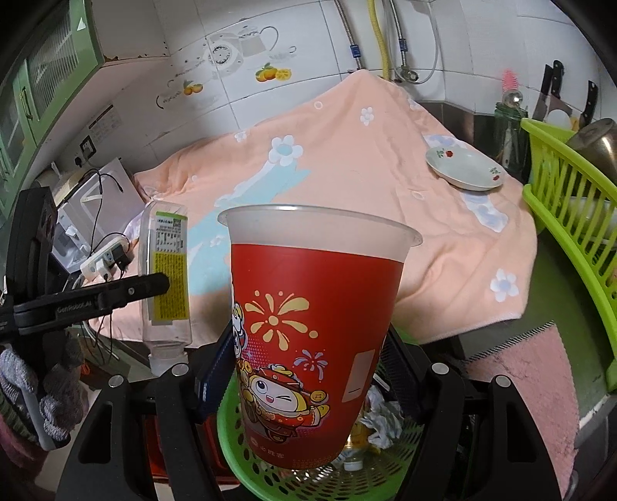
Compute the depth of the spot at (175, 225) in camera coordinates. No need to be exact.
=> 19 cm, roughly.
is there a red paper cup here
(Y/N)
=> Y.
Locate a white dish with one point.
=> (465, 170)
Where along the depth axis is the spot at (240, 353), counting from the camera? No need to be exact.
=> Depth: 8 cm.
